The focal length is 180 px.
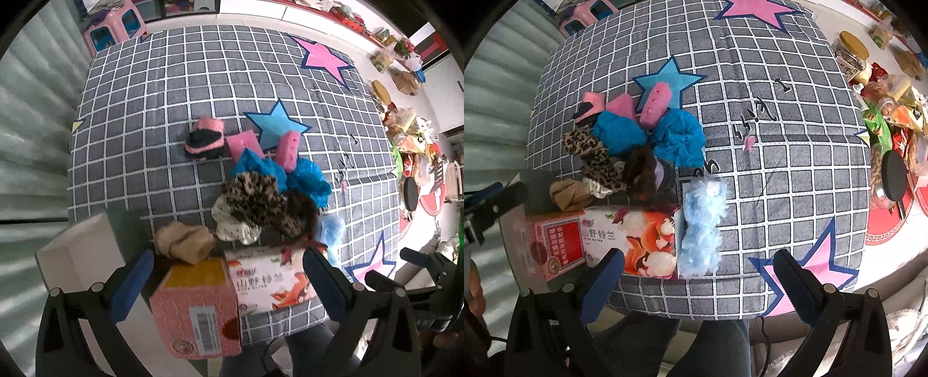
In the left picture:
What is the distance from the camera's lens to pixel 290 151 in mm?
262

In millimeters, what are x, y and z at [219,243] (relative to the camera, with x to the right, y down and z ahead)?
(-13, 74, 279)

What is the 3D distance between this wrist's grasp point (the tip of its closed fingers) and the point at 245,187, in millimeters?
74

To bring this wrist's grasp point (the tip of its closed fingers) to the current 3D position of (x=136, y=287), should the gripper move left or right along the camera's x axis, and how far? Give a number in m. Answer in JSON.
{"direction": "left", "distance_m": 0.051}

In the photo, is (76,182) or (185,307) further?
(76,182)

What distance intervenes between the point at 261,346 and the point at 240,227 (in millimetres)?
273

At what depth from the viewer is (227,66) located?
1.003 feet

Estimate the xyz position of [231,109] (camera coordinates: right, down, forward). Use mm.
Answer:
(7, -162, 301)

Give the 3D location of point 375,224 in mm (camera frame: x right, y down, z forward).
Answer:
(360, 65, 319)

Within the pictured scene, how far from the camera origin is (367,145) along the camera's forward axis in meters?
0.33

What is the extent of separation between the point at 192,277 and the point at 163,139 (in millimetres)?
226

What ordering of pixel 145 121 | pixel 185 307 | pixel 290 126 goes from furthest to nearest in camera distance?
pixel 290 126, pixel 145 121, pixel 185 307

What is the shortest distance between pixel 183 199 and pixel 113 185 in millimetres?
135

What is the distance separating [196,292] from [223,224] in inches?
4.48

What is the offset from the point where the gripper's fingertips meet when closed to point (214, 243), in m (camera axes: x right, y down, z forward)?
(-0.020, 0.038, 0.140)

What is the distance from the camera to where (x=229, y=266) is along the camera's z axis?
0.22 metres

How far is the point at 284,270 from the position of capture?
0.22 m

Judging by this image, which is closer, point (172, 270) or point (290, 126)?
point (172, 270)

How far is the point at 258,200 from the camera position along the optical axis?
196 mm

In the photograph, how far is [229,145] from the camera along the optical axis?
294 millimetres

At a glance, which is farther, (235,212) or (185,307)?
(235,212)

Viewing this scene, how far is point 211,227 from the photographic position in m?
0.28

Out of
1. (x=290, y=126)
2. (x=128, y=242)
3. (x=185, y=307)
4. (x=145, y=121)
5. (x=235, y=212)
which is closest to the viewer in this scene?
(x=185, y=307)

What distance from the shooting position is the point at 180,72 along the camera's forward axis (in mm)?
296

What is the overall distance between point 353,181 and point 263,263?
0.27 m

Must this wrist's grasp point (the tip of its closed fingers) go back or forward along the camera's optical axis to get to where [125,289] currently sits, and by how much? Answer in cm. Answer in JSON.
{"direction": "back", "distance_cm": 6.1}

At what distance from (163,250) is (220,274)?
87 millimetres
